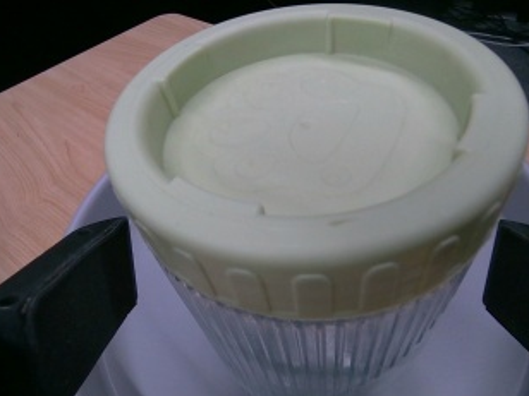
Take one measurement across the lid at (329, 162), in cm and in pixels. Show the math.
Physical size ~ 6.7 cm
Opposite edges: (107, 162), (521, 162)
Size in pixels = 521 - 107 = 414 px
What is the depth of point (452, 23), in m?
1.579
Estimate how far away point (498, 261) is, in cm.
8.6
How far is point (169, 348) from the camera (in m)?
0.185
